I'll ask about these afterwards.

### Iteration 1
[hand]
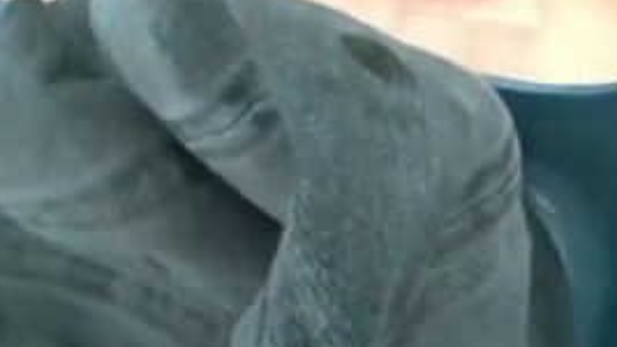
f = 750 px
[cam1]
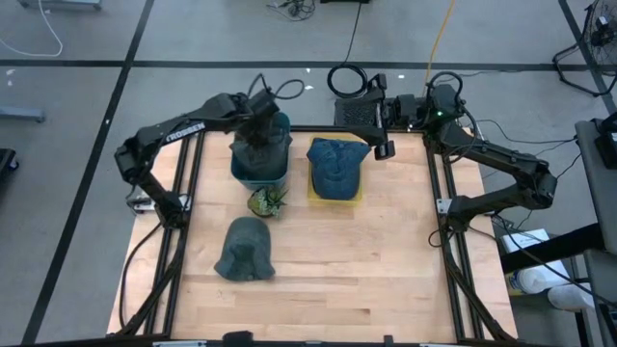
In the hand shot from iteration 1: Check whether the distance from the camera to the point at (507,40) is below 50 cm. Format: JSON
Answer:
{"answer": true}

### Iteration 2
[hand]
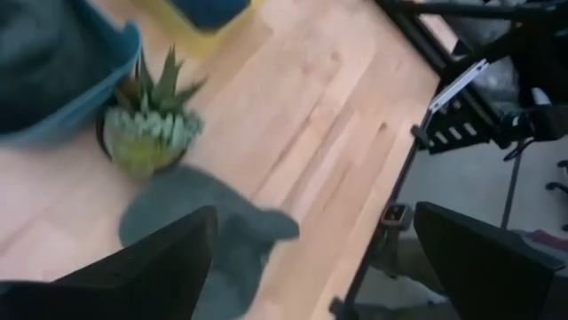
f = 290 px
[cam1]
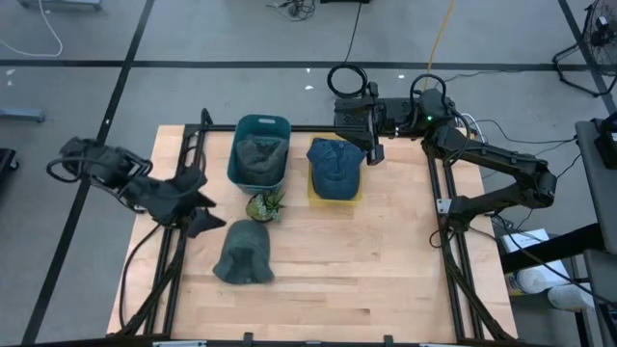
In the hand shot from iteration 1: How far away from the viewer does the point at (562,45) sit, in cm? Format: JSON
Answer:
{"answer_cm": 28.3}
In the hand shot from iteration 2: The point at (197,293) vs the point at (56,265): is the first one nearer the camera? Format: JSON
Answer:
{"answer": true}

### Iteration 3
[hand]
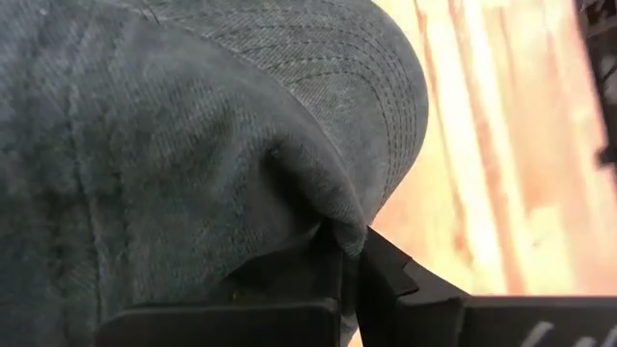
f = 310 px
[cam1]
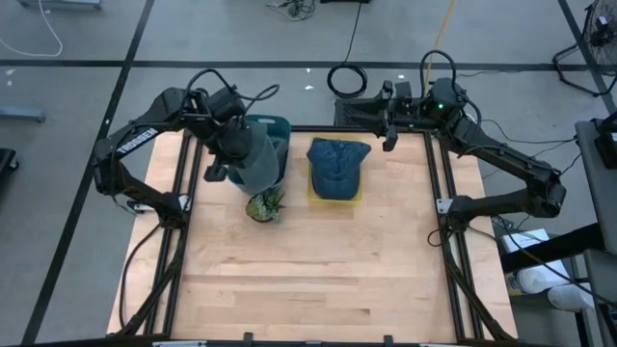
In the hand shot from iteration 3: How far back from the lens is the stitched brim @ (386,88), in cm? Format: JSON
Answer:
{"answer_cm": 10.9}
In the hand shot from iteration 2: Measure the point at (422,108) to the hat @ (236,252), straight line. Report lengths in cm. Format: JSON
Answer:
{"answer_cm": 57.7}
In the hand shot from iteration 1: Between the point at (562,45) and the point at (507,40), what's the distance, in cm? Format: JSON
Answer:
{"answer_cm": 1.9}
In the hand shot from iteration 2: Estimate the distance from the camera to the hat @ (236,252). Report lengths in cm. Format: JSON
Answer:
{"answer_cm": 38.4}
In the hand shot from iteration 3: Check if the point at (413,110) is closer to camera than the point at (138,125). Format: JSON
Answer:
{"answer": false}
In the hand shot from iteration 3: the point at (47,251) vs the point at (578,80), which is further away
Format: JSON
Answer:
{"answer": "point at (578,80)"}
